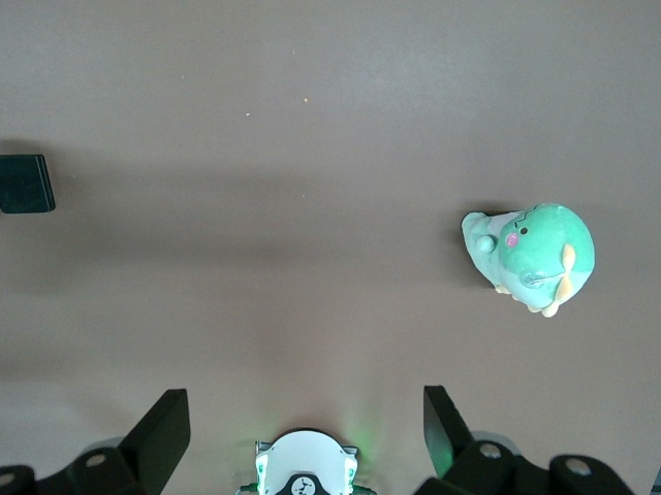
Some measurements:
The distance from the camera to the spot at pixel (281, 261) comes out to 24.6 inches.
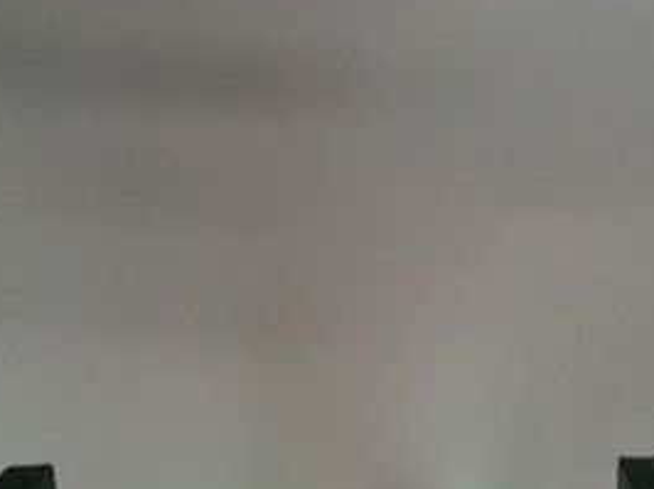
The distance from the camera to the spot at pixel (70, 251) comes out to 25.6 inches.
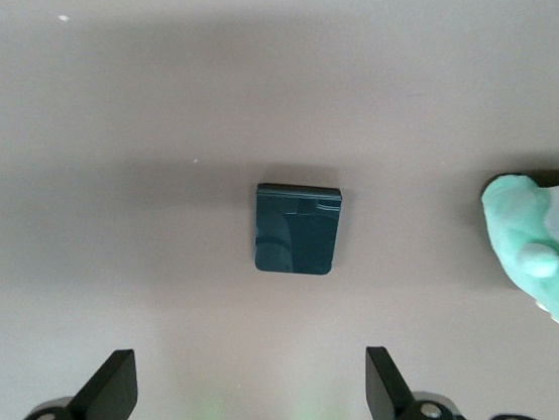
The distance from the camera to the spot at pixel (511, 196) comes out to 11.5 inches.
